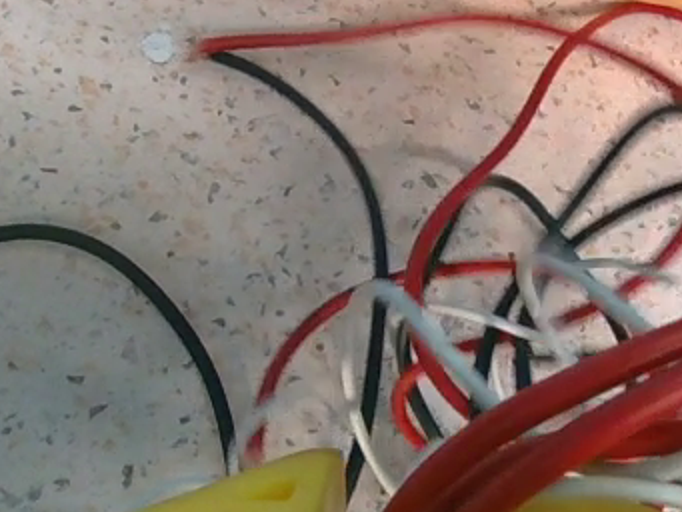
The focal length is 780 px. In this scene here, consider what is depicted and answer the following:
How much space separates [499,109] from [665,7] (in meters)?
0.07

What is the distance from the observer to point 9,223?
0.16 m

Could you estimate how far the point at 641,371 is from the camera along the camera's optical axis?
6.4 centimetres

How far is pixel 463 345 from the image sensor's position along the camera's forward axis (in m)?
0.19

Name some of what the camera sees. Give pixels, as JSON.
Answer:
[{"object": "cables", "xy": [629, 373]}]

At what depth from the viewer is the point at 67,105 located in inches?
6.72

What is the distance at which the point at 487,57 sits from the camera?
20.9 centimetres

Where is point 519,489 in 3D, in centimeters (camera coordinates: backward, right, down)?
(-6.5, 1.5, 1.9)

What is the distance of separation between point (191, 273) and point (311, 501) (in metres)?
0.10

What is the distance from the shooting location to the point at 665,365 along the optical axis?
2.52 inches

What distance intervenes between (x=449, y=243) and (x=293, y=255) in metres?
0.04

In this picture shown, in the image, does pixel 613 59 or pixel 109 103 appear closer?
pixel 109 103

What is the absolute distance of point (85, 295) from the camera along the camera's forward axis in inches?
6.47

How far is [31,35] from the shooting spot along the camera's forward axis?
0.562 feet

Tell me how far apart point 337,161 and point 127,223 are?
0.05 meters

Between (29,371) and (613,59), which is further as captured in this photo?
(613,59)

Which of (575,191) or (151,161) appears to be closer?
(151,161)

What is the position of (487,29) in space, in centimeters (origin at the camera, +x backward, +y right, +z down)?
(-21.1, 4.0, -6.3)
